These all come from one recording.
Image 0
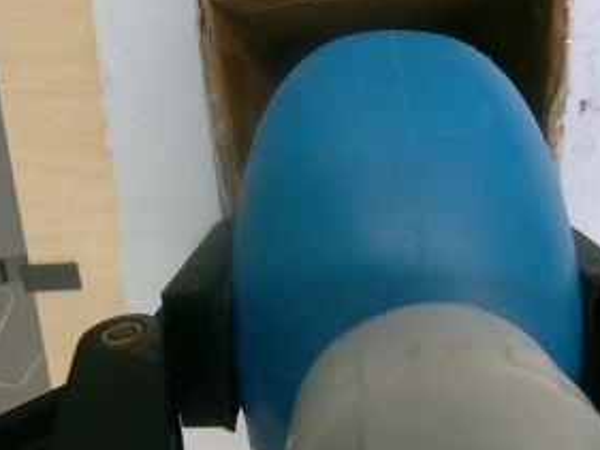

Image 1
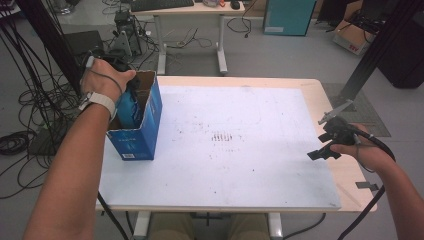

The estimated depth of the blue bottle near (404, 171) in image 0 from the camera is 7.2 centimeters.
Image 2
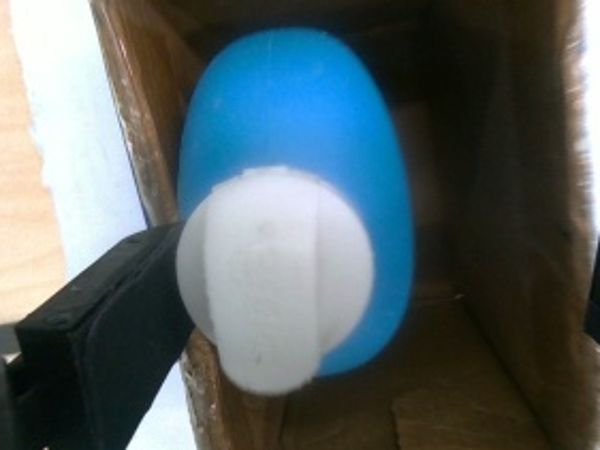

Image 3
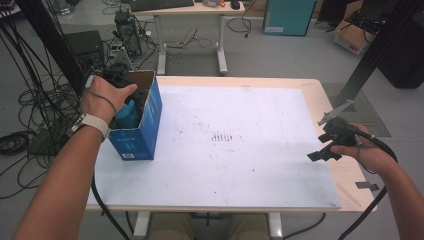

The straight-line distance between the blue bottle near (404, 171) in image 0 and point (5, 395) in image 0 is 142.7 centimeters.
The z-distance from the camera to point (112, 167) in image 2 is 28.8 centimeters.
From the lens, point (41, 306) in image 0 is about 37.8 centimeters away.
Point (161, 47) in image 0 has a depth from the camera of 30.8 centimeters.
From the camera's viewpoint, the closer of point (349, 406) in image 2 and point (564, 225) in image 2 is point (564, 225) in image 2.
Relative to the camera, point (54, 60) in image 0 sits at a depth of 32.9 centimeters.
